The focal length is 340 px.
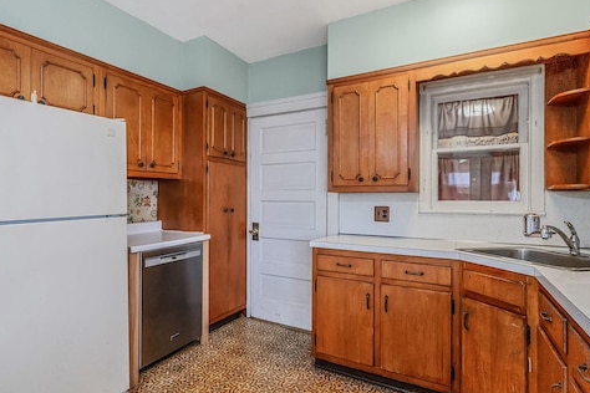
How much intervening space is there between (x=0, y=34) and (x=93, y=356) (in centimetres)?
192

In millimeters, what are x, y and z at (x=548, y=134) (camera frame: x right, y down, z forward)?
(1669, -406, 2436)

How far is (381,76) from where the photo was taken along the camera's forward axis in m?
2.74

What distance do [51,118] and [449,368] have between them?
2.66m

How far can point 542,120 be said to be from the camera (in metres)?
2.51

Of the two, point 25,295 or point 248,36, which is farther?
point 248,36

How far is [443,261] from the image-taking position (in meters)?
2.20

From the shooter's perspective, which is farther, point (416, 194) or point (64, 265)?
point (416, 194)

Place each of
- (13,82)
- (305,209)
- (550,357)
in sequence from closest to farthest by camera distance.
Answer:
(550,357) → (13,82) → (305,209)

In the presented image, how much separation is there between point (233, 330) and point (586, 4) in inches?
141

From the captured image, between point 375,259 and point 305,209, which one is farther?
point 305,209

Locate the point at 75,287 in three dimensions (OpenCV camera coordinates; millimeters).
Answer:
(-1184, 493, 1757)

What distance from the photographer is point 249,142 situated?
370 centimetres

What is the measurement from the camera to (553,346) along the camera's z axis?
1.51 m

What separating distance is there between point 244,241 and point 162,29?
219 centimetres

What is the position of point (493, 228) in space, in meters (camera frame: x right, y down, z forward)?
(1.41, 0.23, 2.59)

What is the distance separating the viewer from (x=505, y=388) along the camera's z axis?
1.87 metres

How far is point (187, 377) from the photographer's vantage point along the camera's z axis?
7.83 ft

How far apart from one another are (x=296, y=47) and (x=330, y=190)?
157 centimetres

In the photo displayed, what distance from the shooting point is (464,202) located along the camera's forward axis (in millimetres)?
2735

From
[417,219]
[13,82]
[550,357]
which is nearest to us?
[550,357]

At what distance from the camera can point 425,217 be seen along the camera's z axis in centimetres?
279

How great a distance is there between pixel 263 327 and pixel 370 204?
5.31ft
